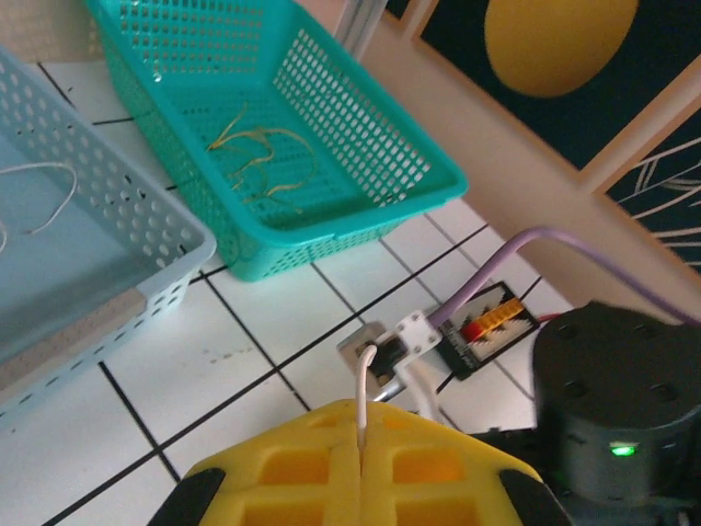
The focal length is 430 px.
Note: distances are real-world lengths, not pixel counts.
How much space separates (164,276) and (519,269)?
0.463m

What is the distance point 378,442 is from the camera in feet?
0.237

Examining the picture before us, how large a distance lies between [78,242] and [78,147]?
0.071m

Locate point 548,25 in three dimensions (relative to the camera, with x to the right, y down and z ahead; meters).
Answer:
(0.252, -0.302, 0.541)

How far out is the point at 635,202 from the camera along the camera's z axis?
543 mm

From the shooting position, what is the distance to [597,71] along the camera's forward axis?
1.720ft

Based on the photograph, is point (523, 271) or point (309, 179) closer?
point (309, 179)

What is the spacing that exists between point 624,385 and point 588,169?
19.57 inches

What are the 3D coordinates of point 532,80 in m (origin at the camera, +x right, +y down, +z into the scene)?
(0.246, -0.246, 0.573)

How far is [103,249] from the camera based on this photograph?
335 mm

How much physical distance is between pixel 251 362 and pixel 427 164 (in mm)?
268

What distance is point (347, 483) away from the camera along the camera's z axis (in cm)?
6.1

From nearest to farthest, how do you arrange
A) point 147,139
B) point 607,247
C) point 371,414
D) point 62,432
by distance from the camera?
point 371,414 < point 62,432 < point 147,139 < point 607,247

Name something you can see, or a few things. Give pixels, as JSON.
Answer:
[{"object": "white cable", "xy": [362, 386]}]

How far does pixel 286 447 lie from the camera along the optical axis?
71mm

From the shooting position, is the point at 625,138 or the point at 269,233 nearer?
the point at 269,233

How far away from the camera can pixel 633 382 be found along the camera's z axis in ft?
0.497

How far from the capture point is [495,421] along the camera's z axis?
0.397 metres
